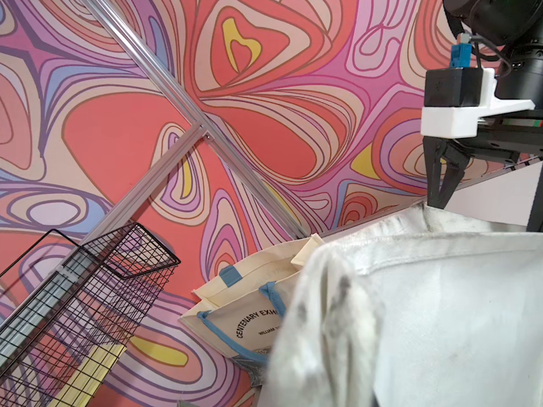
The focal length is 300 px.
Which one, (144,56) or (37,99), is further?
(144,56)

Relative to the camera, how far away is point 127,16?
749mm

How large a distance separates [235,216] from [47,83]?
46.8 cm

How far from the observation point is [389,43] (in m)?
0.575

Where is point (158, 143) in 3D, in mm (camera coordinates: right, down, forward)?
(-259, -138, 770)

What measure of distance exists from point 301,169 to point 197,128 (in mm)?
299

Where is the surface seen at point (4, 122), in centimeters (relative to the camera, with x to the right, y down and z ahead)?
(-43.0, -12.9, 58.1)

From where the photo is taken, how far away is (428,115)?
0.691 ft

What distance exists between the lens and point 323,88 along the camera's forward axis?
687 millimetres

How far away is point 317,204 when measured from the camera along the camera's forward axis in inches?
36.93

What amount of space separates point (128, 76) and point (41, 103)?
198 millimetres

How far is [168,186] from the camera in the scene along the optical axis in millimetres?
761

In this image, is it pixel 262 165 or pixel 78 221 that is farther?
pixel 262 165

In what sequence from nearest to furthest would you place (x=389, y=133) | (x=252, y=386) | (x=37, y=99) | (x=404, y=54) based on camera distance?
(x=404, y=54) < (x=37, y=99) < (x=389, y=133) < (x=252, y=386)

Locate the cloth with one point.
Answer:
[453,318]

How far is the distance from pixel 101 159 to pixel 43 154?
0.089 meters

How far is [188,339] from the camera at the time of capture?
0.685 m

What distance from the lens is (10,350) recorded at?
465 millimetres
